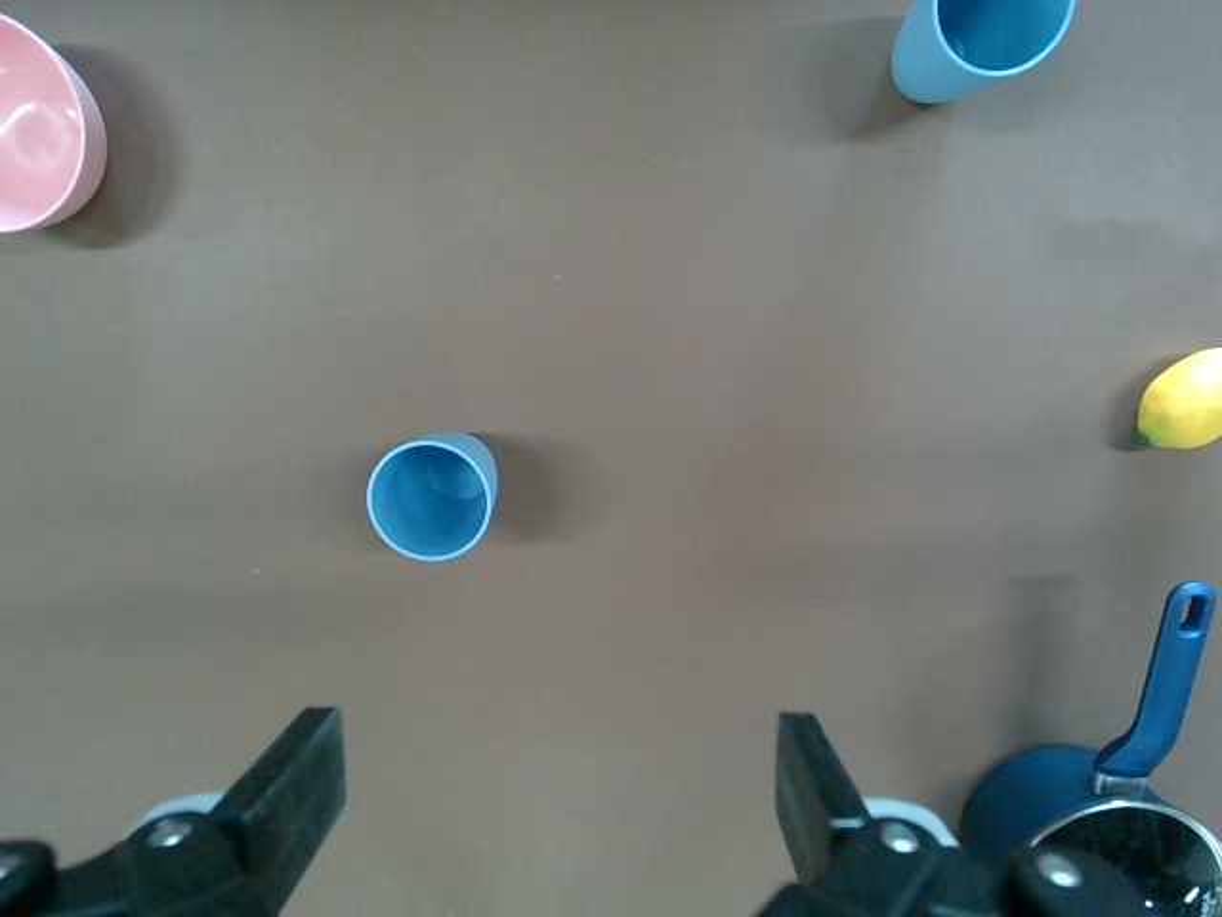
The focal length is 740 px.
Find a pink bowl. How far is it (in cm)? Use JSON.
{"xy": [37, 138], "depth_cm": 51.7}
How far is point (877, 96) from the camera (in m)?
0.513
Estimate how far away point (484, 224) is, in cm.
53.3
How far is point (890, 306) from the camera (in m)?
0.540
